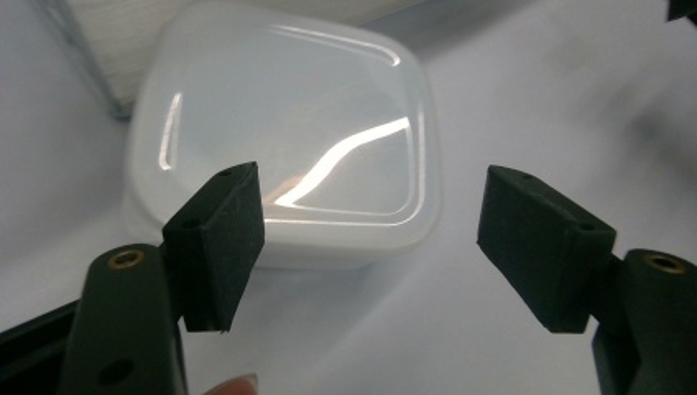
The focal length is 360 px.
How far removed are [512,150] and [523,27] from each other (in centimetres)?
14.9

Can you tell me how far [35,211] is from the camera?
0.162 m

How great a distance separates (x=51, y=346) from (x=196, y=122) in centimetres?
9.2

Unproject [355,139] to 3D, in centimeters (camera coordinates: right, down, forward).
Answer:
(0.4, -2.4, 15.1)

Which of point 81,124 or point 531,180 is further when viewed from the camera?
point 81,124

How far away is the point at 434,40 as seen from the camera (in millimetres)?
291

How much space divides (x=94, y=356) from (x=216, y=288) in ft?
0.083

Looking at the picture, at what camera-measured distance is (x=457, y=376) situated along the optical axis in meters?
0.190

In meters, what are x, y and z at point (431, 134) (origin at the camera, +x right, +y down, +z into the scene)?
(0.039, -0.029, 0.164)

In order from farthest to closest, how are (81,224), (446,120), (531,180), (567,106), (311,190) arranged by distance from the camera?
1. (567,106)
2. (446,120)
3. (81,224)
4. (311,190)
5. (531,180)

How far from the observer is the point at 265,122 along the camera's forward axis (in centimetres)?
14.3

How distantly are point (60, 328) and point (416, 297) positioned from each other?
16.8 cm

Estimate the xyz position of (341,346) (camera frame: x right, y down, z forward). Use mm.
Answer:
(-3, 75, 178)

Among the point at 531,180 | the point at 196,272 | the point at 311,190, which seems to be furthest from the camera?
the point at 311,190

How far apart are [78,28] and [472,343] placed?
0.779ft

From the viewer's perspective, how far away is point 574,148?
0.289m

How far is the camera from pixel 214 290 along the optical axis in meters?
0.073

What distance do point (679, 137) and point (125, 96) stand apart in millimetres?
463

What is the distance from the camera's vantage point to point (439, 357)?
191 millimetres

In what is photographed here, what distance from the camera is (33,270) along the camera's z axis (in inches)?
6.03

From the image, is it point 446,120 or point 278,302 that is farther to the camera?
point 446,120

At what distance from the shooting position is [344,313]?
0.607 feet

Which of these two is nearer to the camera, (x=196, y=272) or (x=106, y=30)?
(x=196, y=272)
